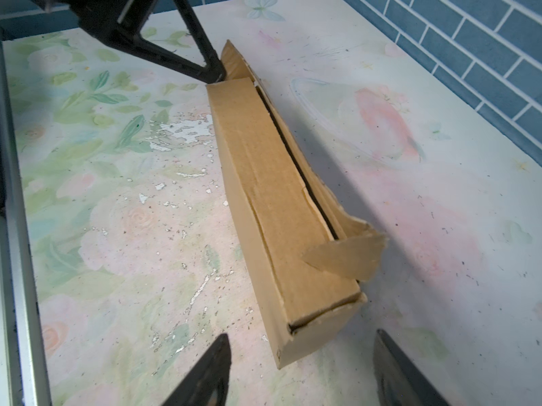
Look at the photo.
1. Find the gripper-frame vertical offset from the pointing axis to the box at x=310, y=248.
up 2.1 cm
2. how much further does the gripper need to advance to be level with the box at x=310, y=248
3.3 cm
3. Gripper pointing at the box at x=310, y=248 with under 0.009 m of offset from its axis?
no
